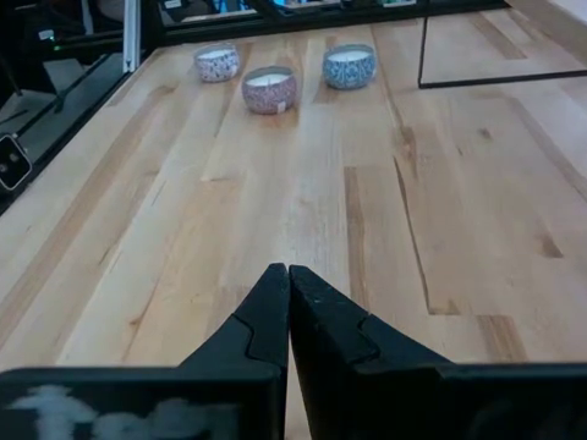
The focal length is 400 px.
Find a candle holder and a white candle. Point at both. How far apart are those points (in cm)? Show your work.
Candle holder: pixel (217, 59), depth ≈ 52.9 cm
White candle: pixel (272, 78), depth ≈ 44.6 cm
Offset in the image plane ≈ 8.9 cm
Depth offset = 52.9 - 44.6 = 8.3 cm
Straight-line distance = sqrt(offset in the image plane^2 + depth offset^2) = sqrt(8.9^2 + 8.3^2) = 12.2 cm
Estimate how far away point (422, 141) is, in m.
0.366
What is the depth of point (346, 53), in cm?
47.4
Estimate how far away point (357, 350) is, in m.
0.063
